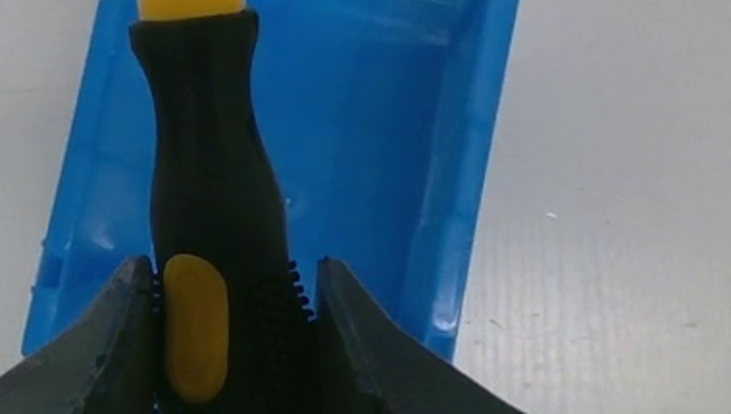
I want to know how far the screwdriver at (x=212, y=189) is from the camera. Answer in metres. 0.123 metres.
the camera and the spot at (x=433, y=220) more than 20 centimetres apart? Yes.
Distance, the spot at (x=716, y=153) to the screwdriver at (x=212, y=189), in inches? 13.5 inches.
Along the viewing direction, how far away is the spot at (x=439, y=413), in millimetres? 82 millimetres.
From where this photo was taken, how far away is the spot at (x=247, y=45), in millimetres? 125 millimetres.
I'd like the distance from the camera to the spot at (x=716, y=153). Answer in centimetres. 41.1 centimetres.
